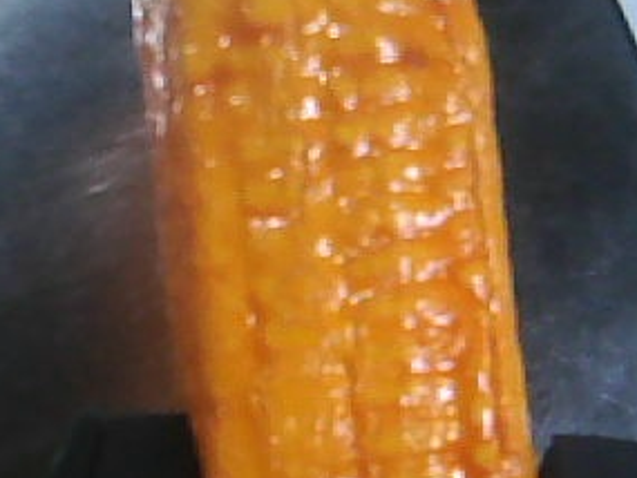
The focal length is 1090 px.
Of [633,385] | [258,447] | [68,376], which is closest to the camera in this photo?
[258,447]

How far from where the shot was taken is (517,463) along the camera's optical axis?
0.103 meters

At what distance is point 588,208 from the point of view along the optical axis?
0.196 meters

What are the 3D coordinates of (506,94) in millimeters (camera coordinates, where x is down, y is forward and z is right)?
(-26, 199, 34)

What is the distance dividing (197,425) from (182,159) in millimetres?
25

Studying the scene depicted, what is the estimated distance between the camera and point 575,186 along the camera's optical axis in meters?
0.197

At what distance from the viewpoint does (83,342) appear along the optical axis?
0.563 feet

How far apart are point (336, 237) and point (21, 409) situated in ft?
0.274

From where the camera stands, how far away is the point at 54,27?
184mm

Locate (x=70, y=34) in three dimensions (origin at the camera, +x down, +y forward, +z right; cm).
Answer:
(-3.4, 18.5, -4.1)

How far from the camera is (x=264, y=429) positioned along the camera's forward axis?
0.326ft

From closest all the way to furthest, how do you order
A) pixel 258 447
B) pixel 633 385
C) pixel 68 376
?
pixel 258 447 → pixel 68 376 → pixel 633 385

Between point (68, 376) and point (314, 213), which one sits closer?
point (314, 213)

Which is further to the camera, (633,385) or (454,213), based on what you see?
(633,385)

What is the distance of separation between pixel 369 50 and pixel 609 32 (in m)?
0.114

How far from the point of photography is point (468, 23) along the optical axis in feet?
0.361

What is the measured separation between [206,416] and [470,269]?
29mm

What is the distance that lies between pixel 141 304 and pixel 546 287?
0.070m

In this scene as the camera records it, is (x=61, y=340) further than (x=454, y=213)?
Yes

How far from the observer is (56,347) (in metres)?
0.170

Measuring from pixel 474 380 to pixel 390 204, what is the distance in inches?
0.73

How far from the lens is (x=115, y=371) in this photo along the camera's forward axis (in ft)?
0.562

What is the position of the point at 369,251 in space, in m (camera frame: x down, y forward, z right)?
(0.001, 0.103, 0.005)
